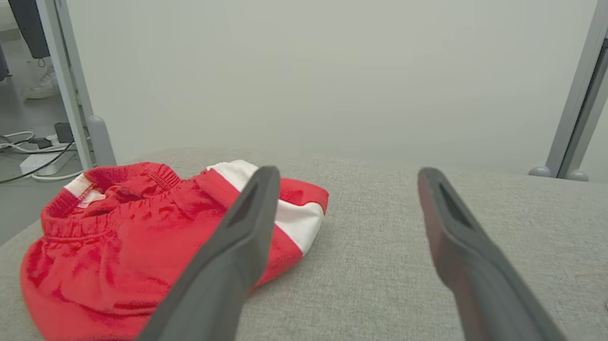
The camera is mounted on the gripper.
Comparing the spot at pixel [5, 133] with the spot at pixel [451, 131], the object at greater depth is the spot at pixel [5, 133].
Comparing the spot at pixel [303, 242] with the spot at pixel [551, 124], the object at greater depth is the spot at pixel [551, 124].
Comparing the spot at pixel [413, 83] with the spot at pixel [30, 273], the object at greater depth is the spot at pixel [413, 83].
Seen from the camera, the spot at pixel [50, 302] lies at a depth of 240 millimetres.
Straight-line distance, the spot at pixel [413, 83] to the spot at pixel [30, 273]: 588 millimetres.
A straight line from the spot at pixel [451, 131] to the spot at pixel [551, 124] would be 182 millimetres long.
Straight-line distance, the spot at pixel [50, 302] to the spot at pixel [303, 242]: 154 millimetres.
